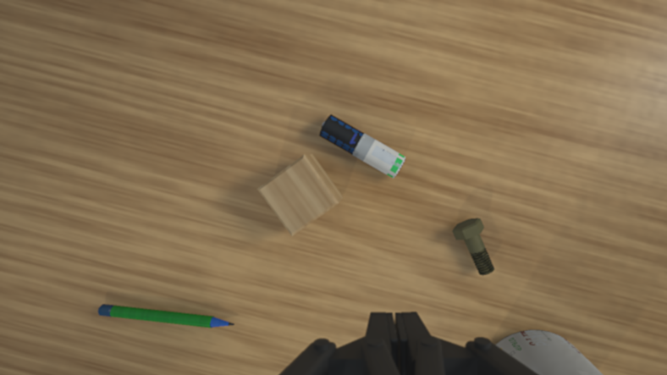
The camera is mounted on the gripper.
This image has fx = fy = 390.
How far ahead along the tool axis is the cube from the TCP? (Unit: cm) 7.0 cm.
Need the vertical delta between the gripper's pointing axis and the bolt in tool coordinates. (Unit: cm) Up by 1.5 cm.
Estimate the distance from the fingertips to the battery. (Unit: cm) 11.3 cm.
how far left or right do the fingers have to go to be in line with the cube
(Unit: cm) Left by 4.4 cm.
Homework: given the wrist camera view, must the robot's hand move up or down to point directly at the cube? Up.
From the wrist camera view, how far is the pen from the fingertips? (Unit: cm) 17.4 cm.
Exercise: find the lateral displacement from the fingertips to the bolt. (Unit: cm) Right by 5.4 cm.
